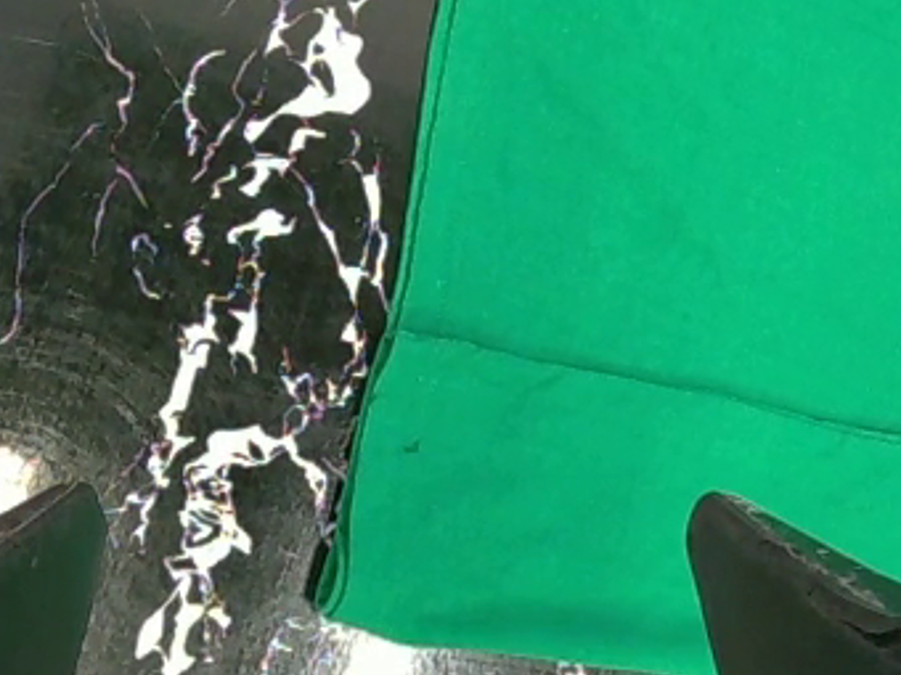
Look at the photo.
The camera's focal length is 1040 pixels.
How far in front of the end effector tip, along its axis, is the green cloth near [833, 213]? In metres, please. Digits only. 0.237
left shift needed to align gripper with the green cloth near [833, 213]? No
